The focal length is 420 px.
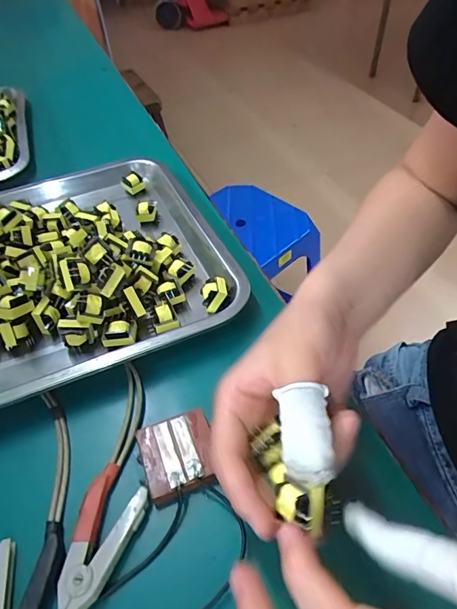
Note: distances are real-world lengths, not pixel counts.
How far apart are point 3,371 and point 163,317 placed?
5.26 inches

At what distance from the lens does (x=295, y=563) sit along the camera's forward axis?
0.533 ft

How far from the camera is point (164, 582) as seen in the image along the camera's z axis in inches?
9.38

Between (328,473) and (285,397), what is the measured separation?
0.041 metres

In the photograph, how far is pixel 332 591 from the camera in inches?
5.95

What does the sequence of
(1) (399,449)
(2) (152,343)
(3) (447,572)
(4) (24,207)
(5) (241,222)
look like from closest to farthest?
1. (3) (447,572)
2. (2) (152,343)
3. (1) (399,449)
4. (4) (24,207)
5. (5) (241,222)

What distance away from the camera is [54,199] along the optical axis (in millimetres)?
497

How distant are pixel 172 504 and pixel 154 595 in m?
0.047

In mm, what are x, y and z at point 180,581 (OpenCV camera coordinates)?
(-27, 156, 238)

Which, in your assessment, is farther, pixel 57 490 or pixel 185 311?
pixel 185 311

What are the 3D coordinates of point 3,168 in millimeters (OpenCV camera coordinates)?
(-285, -173, 537)

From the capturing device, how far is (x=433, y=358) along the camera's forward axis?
0.405 m

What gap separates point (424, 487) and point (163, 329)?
251 millimetres

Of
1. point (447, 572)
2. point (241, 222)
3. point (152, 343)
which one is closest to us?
point (447, 572)

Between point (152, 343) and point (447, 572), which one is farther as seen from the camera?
point (152, 343)

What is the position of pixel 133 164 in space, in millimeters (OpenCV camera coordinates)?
(-116, -170, 514)

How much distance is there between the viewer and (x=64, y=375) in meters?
0.304

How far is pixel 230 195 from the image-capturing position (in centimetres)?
97.3

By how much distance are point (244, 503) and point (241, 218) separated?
792mm

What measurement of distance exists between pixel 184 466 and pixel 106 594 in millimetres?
78

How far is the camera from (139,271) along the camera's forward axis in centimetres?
35.6

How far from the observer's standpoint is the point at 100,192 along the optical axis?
20.23 inches

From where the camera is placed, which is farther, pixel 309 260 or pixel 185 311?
pixel 309 260
